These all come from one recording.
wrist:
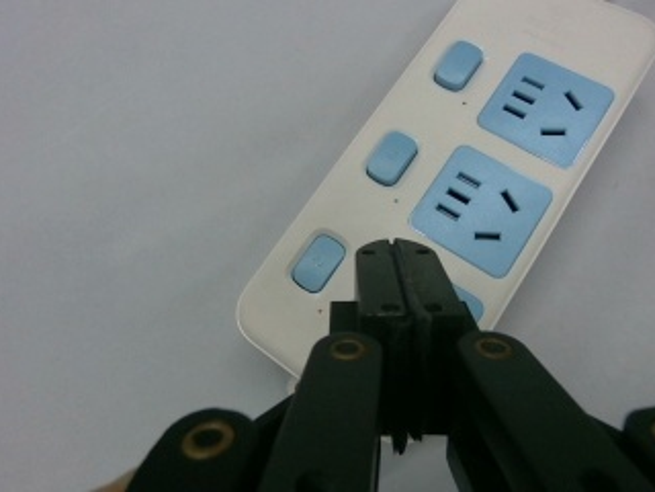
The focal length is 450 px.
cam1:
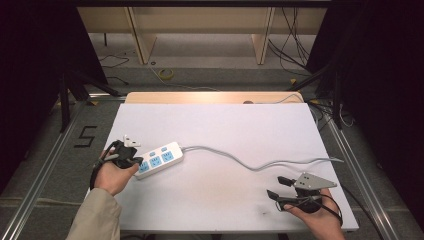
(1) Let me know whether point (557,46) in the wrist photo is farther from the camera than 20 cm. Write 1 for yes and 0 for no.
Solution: 0
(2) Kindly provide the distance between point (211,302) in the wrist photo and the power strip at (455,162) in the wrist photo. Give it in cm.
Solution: 10.5 cm
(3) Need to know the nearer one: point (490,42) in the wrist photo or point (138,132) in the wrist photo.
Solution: point (490,42) in the wrist photo
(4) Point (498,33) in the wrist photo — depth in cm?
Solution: 15.4 cm
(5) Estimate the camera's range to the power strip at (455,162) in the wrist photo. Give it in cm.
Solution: 14.2 cm
